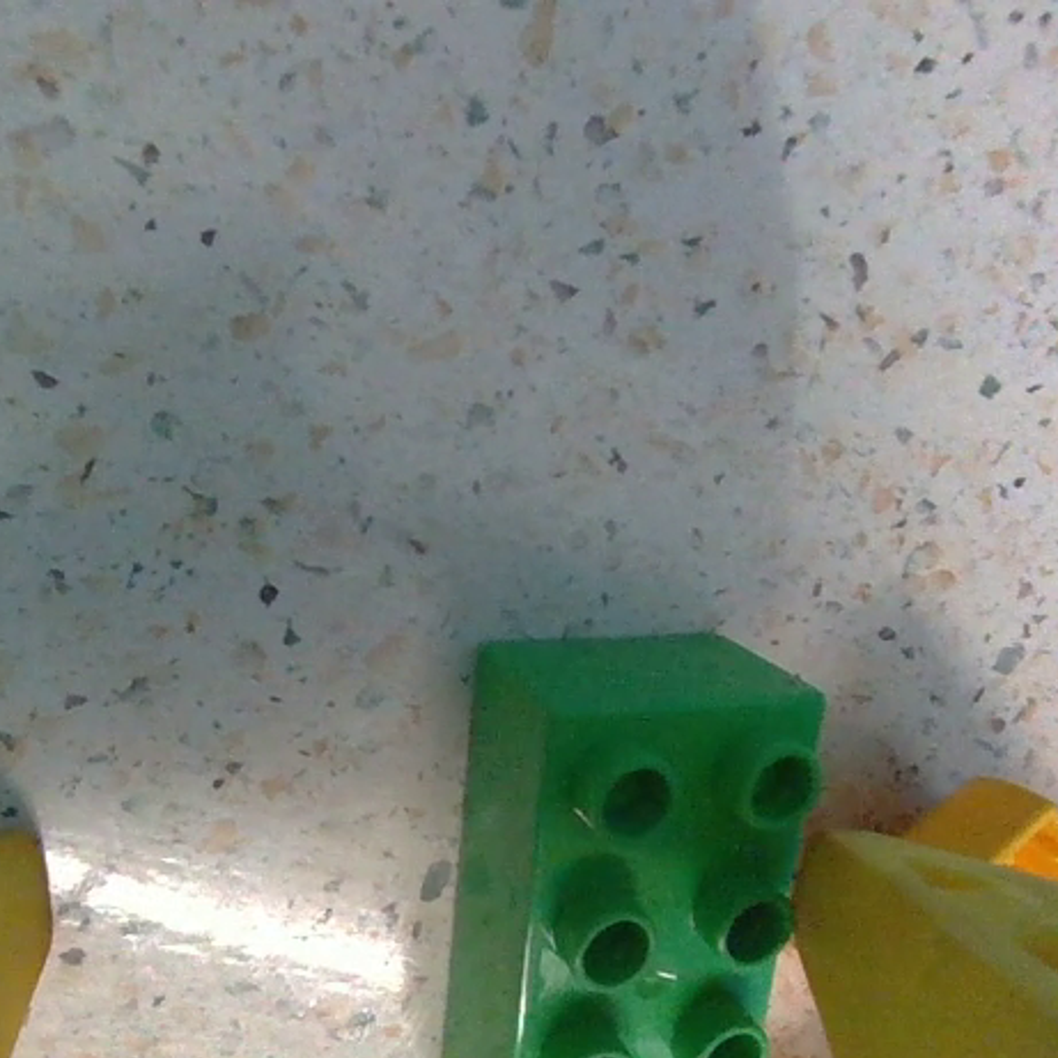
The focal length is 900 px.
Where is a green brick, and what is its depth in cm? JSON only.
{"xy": [646, 779], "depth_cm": 8.7}
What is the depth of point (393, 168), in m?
0.085
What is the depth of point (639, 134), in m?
0.091
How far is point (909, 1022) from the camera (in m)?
0.073
